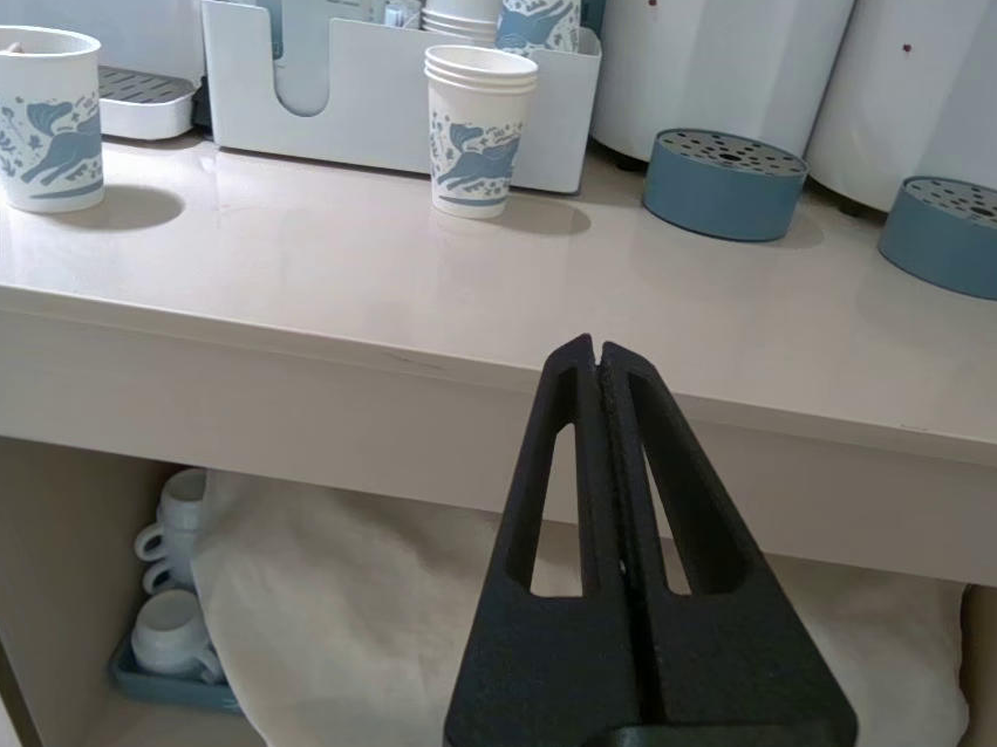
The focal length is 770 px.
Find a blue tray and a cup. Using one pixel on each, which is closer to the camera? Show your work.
Blue tray: pixel (148, 689), depth ≈ 71.7 cm
Cup: pixel (28, 68), depth ≈ 39.5 cm
Compare the depths: 39.5 < 71.7
Closer to the camera: cup
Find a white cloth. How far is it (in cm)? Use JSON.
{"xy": [340, 574], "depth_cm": 67.7}
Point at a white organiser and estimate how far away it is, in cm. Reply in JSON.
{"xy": [367, 132], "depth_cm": 56.5}
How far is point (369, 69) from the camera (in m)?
0.539
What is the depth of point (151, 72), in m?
0.627
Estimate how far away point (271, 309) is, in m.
0.388
